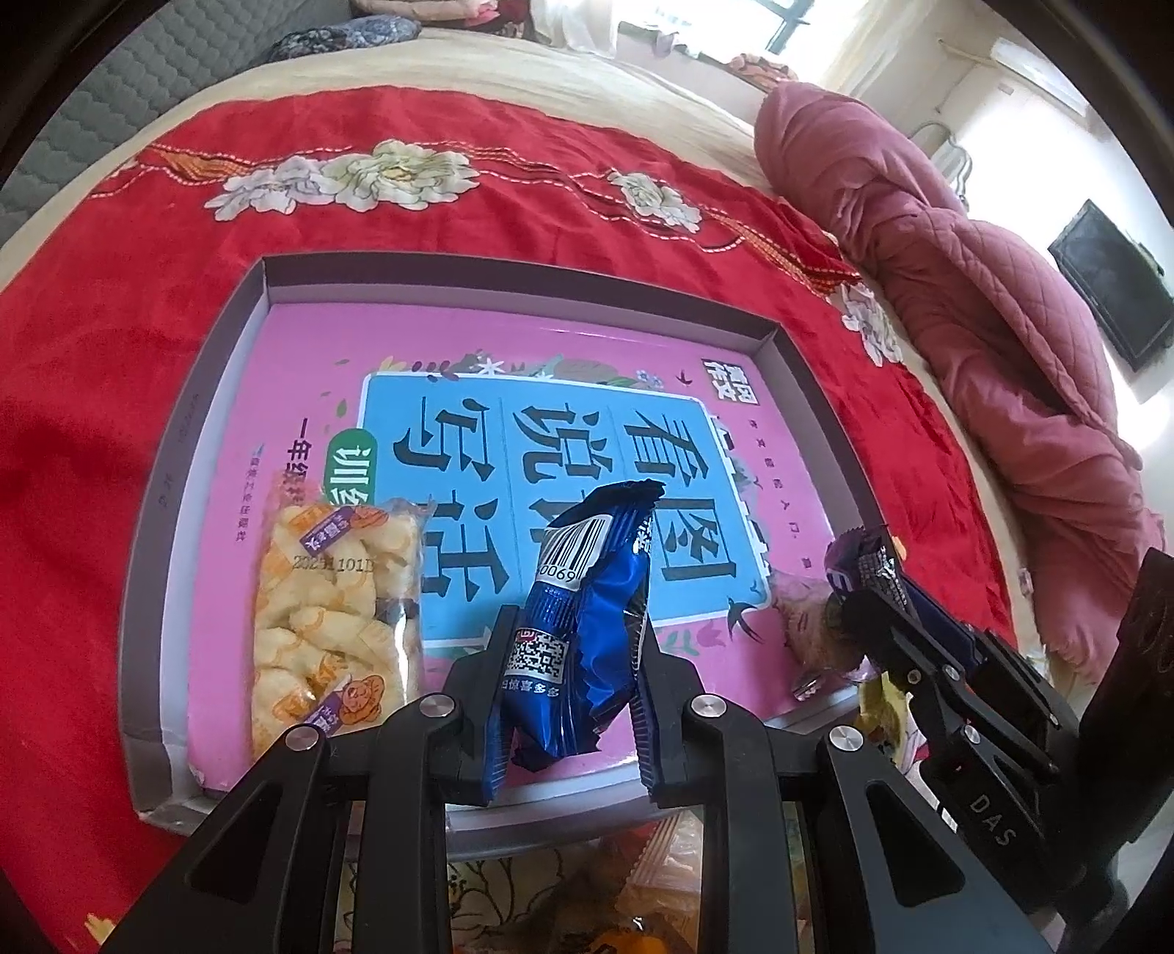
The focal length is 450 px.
How wide is the blue snack packet near (577, 643), for grasping purposes?

About 2.6 cm, judging by the image.

